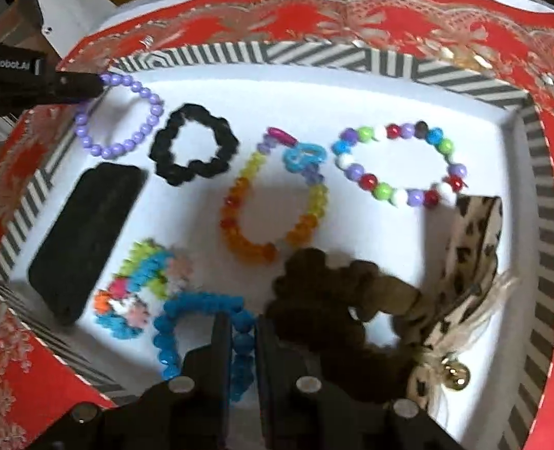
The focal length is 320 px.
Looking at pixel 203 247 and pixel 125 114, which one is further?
pixel 125 114

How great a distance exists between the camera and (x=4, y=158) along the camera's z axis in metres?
0.30

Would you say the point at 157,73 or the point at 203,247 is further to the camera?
the point at 157,73

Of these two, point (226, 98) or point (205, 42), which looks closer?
point (226, 98)

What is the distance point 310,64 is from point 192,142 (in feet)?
0.33

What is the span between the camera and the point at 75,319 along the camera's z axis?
0.527 ft

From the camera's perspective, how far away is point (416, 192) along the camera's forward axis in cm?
15.5

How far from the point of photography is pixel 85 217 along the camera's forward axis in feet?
0.56

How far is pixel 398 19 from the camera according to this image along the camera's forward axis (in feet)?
0.79

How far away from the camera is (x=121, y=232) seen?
0.621 feet

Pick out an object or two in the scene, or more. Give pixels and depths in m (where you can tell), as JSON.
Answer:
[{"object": "orange-yellow bracelet", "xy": [272, 210]}, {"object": "brown scrunchie", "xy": [329, 298], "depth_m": 0.130}, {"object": "leopard-print bow", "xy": [467, 251], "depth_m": 0.113}, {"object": "white tray", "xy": [380, 93], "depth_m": 0.193}, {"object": "blue bead bracelet", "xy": [196, 318]}, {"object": "purple bracelet", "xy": [119, 118]}]

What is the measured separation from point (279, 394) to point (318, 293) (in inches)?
2.37

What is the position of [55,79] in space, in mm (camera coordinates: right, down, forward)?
(-130, -92, 140)

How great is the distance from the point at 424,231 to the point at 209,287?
118 millimetres

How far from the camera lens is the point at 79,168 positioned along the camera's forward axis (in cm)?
22.9

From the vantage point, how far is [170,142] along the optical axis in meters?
0.21

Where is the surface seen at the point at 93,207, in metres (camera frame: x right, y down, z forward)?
(-0.116, -0.013, 0.174)

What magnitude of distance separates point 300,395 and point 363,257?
9.2 centimetres
